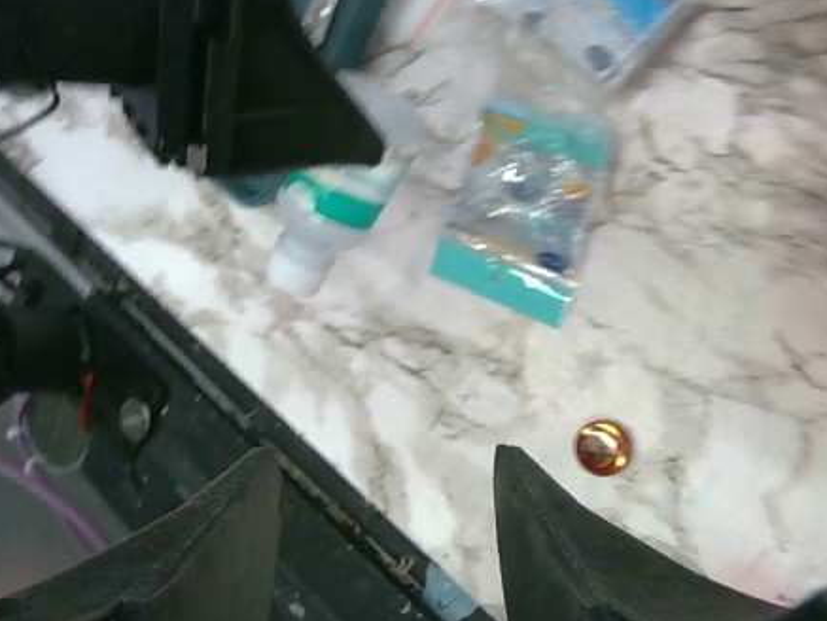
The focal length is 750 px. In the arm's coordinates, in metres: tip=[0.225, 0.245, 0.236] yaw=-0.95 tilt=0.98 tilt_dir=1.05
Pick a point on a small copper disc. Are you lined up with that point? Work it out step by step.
Small copper disc: pixel (602, 442)
Spot straight below the gripper: (659, 394)
Gap right in the picture ≈ -0.025 m
Gap up in the picture ≈ -0.023 m
Picture right, in the arm's axes = (cos(yaw), sin(yaw)) = (cos(-0.95), sin(-0.95)) = (0.582, -0.813)
Picture up, in the arm's axes = (-sin(yaw), cos(yaw)) = (0.813, 0.582)
Move = gap right * picture right + gap up * picture up = -0.025 * (0.582, -0.813) + (-0.023) * (0.813, 0.582) = (-0.033, 0.007) m
Goal = tip + move = (0.225, 0.245) + (-0.033, 0.007) = (0.192, 0.252) m
Length of the move = sqrt((-0.033)^2 + 0.007^2) = 0.034 m
Lined up (within 0.02 m)? 0.034 >= 0.02, so no
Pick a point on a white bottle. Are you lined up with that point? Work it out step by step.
White bottle: pixel (332, 205)
Spot straight below the gripper: (659, 394)
Gap right in the picture ≈ -0.115 m
Gap up in the picture ≈ 0.083 m
Picture right, in the arm's axes = (cos(yaw), sin(yaw)) = (cos(-0.95), sin(-0.95)) = (0.582, -0.813)
Picture up, in the arm's axes = (-sin(yaw), cos(yaw)) = (0.813, 0.582)
Move = gap right * picture right + gap up * picture up = -0.115 * (0.582, -0.813) + 0.083 * (0.813, 0.582) = (0.001, 0.142) m
Goal = tip + move = (0.225, 0.245) + (0.001, 0.142) = (0.226, 0.387) m
Length of the move = sqrt(0.001^2 + 0.142^2) = 0.142 m
Lined up (within 0.02 m)? 0.142 >= 0.02, so no
